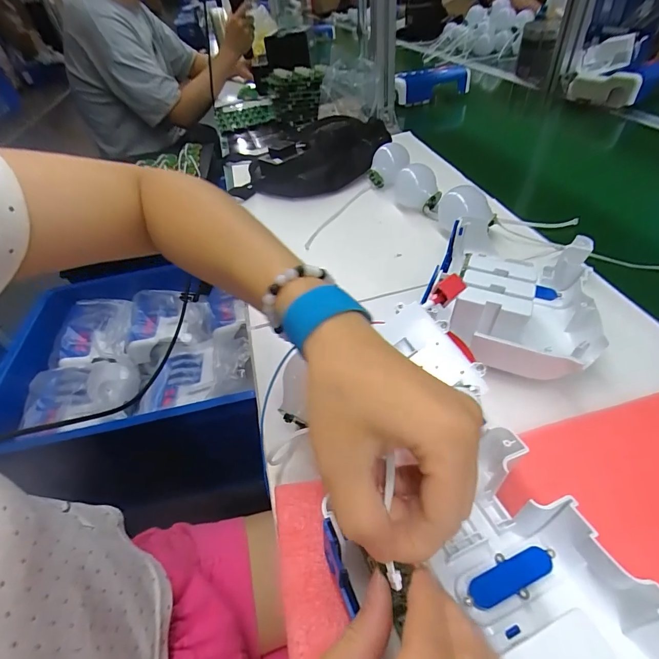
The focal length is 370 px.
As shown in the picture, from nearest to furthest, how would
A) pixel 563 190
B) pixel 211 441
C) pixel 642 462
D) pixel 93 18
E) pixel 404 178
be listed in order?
pixel 642 462 → pixel 404 178 → pixel 211 441 → pixel 563 190 → pixel 93 18

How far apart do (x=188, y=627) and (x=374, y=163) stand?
2.071 ft

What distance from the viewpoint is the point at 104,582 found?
9.31 inches

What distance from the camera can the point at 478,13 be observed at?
1.241 meters

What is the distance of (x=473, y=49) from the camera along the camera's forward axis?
3.913 ft

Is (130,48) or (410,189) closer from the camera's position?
(410,189)

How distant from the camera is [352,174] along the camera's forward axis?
0.618 meters

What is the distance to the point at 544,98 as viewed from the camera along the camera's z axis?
89.5cm

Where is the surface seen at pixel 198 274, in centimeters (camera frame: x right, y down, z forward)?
(-9.3, -3.9, 26.2)

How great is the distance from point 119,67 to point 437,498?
1.454 meters

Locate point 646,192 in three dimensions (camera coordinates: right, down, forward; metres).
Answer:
(0.806, -0.349, 0.942)

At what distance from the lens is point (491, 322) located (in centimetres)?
30.2

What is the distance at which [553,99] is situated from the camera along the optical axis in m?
0.856

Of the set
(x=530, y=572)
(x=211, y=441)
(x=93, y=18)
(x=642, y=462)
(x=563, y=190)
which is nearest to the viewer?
(x=530, y=572)

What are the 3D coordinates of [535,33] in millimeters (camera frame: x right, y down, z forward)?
(492, -709, 885)

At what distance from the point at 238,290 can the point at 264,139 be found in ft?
2.468

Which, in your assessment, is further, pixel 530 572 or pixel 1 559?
pixel 530 572

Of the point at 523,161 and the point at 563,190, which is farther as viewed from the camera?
the point at 523,161

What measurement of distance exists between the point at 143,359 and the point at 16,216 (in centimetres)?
61.1

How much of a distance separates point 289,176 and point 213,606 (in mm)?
604

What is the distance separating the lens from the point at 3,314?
1.225m

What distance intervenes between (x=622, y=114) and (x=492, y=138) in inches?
12.56

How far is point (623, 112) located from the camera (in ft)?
2.446
